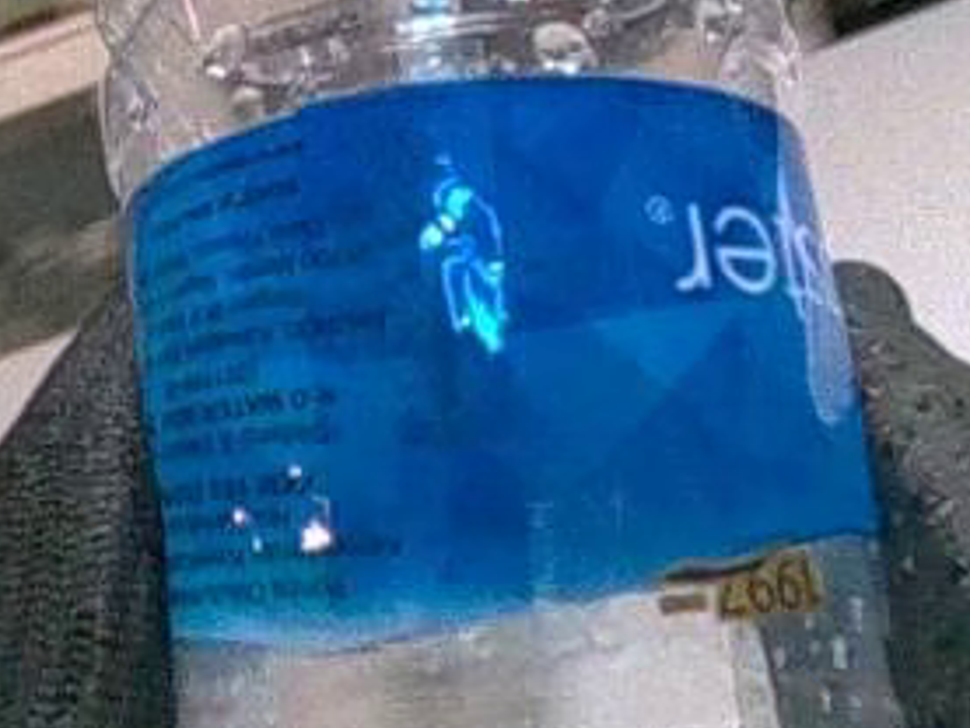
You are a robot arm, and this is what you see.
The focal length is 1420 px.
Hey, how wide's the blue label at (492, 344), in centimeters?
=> Approx. 2.6 centimeters
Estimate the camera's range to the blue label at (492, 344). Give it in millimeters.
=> Approx. 69 millimeters
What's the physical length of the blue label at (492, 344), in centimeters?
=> Approx. 3.8 centimeters
